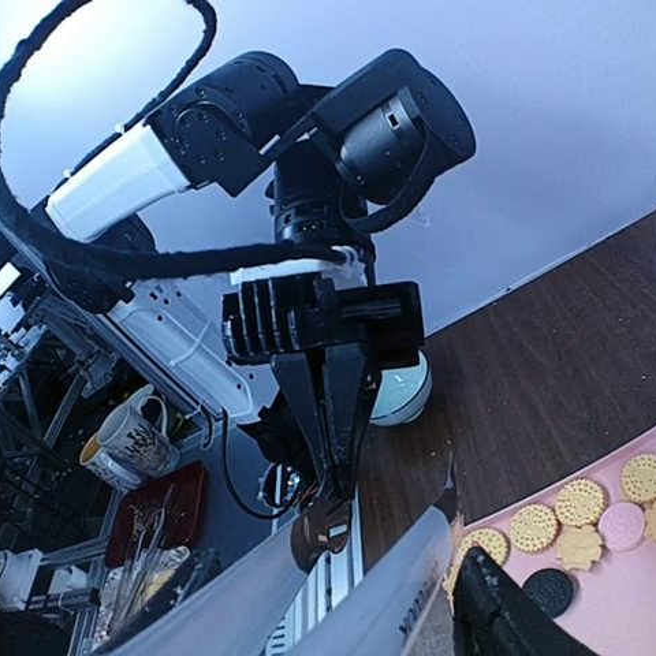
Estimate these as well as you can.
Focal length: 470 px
To come in line with the gripper, the pale pink round cookie has to travel across the image to the left.
In image terms, to be aligned with the gripper, the pink tray at pixel (634, 597) must travel to the left.
The vertical direction in the image that takes the gripper away from the pink tray at pixel (634, 597) is up.
